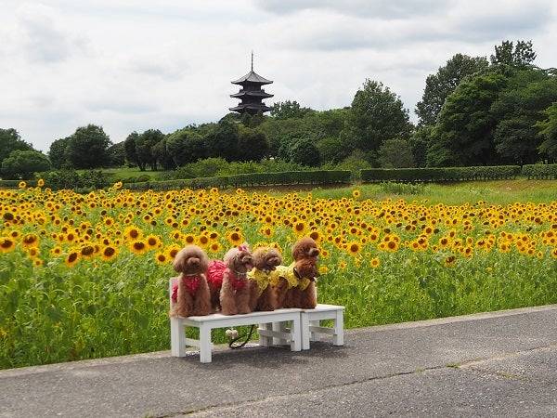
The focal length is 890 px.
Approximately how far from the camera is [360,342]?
698 cm

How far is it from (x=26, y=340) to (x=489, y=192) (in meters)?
26.2

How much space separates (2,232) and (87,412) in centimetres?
495

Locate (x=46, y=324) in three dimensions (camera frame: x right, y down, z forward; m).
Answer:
(-1.66, 0.83, 6.34)

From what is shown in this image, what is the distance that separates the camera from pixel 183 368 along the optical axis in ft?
19.7

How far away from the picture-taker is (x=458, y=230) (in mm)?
13070

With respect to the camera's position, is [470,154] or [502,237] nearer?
[502,237]

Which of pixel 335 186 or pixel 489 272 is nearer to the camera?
pixel 489 272

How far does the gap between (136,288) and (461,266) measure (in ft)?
14.1

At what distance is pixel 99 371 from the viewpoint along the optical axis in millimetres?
5898

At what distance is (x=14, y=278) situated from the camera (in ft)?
22.3

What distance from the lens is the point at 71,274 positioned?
7059 millimetres

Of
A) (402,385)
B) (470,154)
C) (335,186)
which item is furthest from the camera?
(470,154)

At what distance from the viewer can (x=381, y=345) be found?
22.5ft

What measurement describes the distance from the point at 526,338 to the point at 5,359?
4.06 m

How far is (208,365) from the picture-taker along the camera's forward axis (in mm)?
6125

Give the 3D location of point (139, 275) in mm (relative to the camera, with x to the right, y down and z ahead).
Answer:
(-1187, 568, 7590)

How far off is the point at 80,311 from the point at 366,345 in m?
2.24

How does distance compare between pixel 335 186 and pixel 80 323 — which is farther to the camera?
pixel 335 186

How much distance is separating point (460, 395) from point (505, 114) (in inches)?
2320

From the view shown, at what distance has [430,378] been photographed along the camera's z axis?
582cm

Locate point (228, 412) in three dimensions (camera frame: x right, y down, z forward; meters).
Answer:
(-0.28, 1.13, 4.93)

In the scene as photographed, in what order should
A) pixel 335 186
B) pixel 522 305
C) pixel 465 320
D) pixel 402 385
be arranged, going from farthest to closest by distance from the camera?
pixel 335 186
pixel 522 305
pixel 465 320
pixel 402 385
